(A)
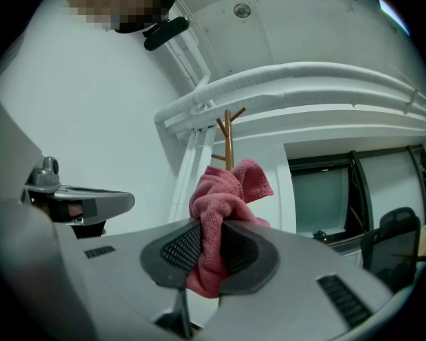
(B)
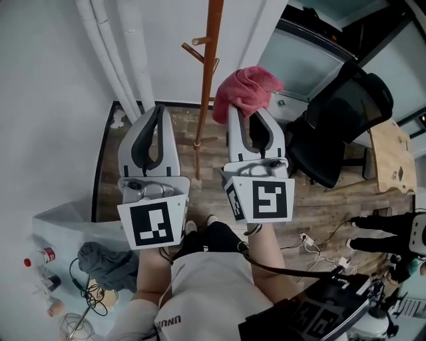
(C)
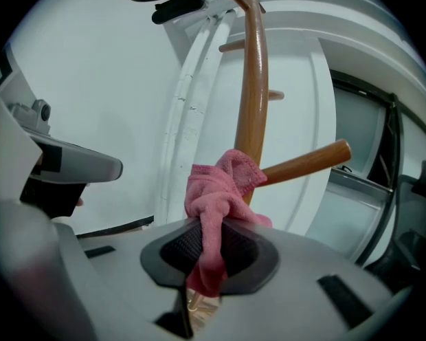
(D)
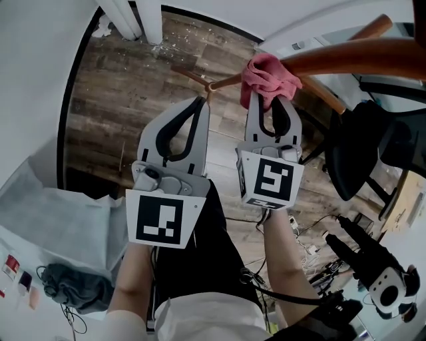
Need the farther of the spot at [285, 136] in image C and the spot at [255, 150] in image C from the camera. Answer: the spot at [285, 136] in image C
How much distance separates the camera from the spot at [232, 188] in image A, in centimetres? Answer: approx. 10.6 cm
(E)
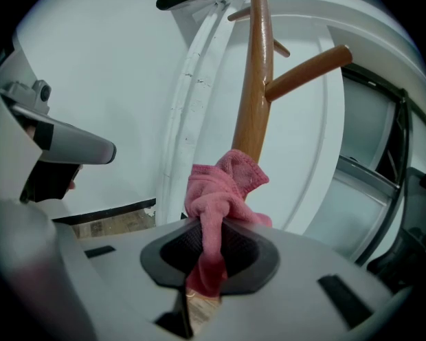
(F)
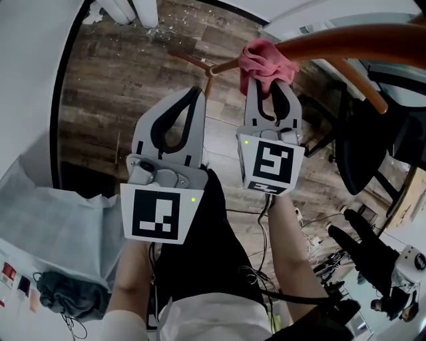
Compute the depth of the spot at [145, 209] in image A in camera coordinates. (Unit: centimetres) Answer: approx. 74.9 cm
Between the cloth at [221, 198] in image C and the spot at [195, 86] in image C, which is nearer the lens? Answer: the cloth at [221, 198] in image C
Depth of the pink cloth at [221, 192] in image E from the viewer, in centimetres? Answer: approx. 10.0 cm
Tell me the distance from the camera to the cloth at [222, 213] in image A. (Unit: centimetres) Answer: approx. 9.4 cm
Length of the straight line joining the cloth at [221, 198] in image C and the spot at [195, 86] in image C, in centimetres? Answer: approx. 51.2 cm
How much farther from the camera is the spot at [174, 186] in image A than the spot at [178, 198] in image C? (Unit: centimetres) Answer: 60.0 cm
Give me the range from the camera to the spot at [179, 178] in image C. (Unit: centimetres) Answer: approx. 45.1 cm
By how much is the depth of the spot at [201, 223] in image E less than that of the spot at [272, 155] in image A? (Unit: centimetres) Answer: 65.7 cm
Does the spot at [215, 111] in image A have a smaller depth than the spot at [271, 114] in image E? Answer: no
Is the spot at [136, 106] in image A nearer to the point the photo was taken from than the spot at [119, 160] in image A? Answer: no
